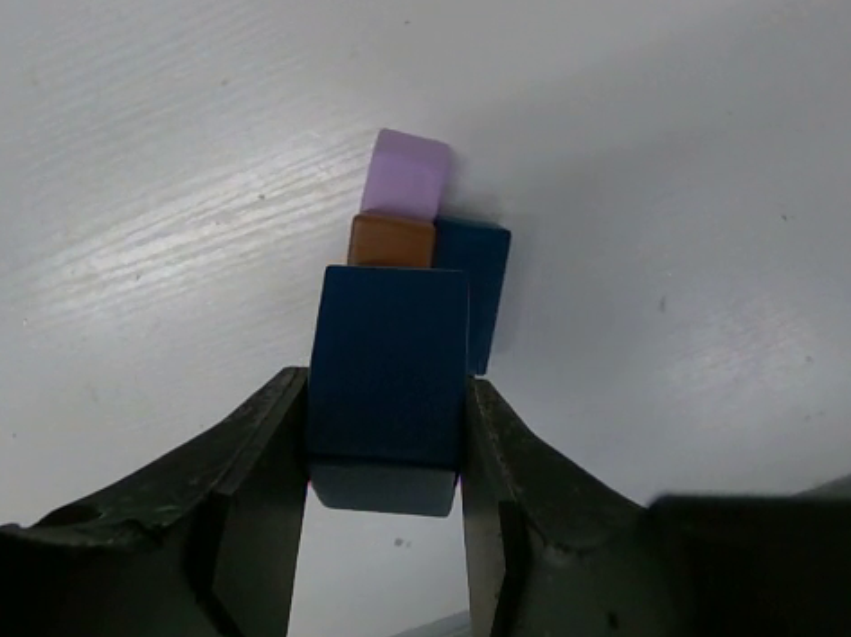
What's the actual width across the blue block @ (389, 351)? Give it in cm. 3 cm.
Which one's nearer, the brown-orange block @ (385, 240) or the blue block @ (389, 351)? The blue block.
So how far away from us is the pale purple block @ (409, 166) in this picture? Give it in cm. 27 cm.
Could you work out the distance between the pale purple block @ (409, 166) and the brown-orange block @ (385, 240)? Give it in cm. 4 cm.
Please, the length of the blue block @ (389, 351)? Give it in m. 0.05 m.
